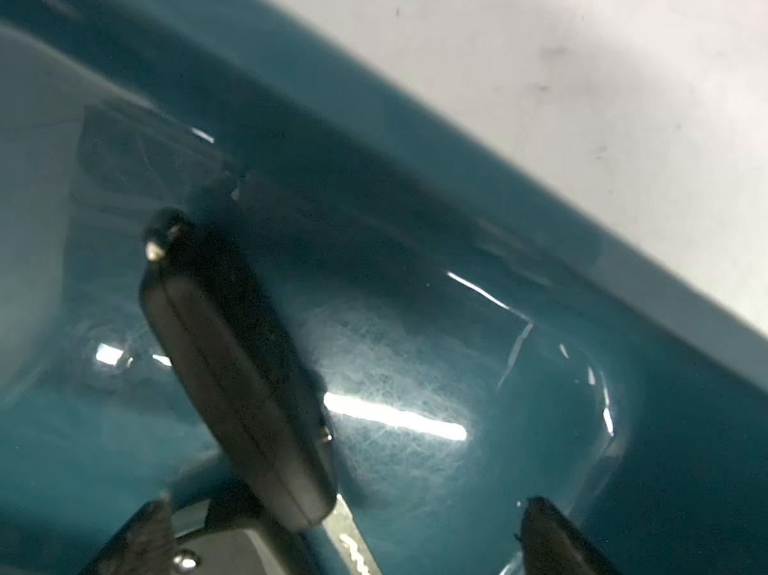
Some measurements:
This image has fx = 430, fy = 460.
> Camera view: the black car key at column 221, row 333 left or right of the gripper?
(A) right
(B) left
(B)
